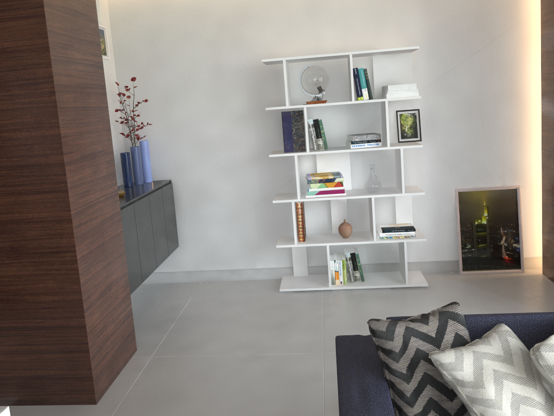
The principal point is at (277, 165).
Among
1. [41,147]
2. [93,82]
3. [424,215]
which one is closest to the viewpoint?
[41,147]

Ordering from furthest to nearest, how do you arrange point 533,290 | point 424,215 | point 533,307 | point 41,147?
point 424,215 → point 533,290 → point 533,307 → point 41,147

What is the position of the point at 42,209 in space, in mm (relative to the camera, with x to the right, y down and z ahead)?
(-1166, 221, 2376)

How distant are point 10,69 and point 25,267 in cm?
99

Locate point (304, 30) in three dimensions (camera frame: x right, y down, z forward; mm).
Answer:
(222, -1073, 3813)

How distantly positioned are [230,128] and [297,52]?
0.82m

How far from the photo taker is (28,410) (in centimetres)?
249

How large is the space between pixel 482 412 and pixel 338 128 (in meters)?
2.63

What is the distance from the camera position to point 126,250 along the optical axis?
3.07 m

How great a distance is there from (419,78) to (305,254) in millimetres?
1696

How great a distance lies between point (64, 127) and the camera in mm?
2353

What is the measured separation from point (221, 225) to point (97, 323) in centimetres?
164

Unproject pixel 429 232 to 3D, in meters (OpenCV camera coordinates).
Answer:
(1.26, 0.55, 3.93)

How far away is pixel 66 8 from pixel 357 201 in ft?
8.37

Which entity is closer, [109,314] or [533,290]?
[109,314]

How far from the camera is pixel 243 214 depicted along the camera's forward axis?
13.3ft

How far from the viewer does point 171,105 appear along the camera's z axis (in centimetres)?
399

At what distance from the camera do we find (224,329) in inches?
127

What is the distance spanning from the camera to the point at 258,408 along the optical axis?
93.0 inches

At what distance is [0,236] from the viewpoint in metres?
2.42

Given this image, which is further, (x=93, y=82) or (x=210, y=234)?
(x=210, y=234)

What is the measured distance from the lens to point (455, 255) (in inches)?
155

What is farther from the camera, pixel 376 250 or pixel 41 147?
pixel 376 250
